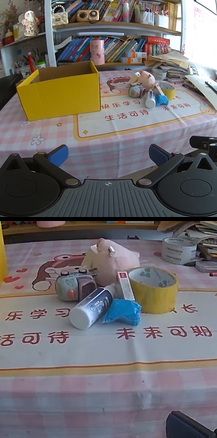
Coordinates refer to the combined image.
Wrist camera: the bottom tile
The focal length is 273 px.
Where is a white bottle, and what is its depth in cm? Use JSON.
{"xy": [89, 309], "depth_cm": 34.8}
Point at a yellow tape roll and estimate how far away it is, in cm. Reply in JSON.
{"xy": [154, 289], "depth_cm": 37.1}
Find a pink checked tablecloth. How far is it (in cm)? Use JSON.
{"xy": [87, 398], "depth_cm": 27.9}
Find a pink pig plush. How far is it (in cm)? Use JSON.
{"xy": [113, 260], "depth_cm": 41.7}
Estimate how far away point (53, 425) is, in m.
0.305
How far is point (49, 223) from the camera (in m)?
0.721
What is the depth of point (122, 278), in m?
0.385
